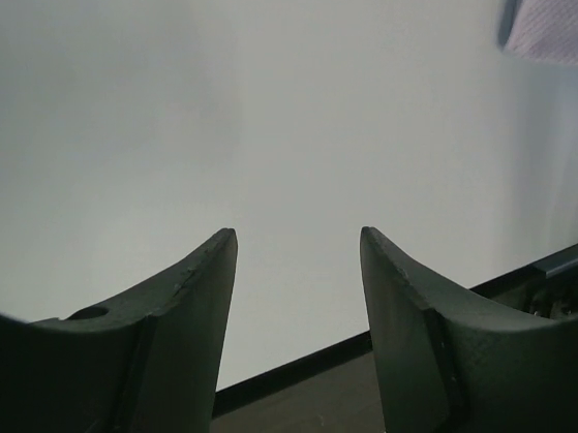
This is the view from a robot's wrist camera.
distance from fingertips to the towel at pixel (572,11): 0.31 m
